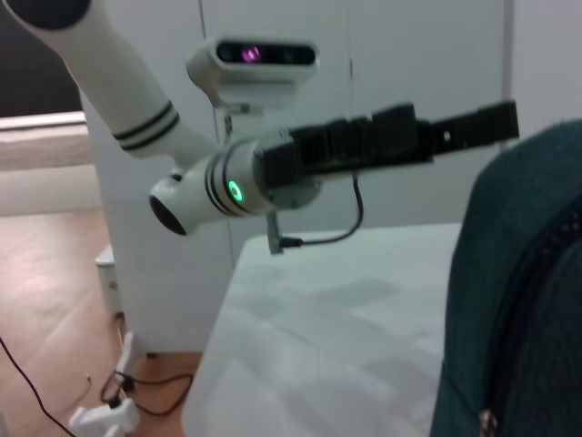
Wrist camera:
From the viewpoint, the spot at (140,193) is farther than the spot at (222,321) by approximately 3.5ft.
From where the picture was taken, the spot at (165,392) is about 5.9ft away.
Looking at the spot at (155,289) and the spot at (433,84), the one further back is the spot at (155,289).
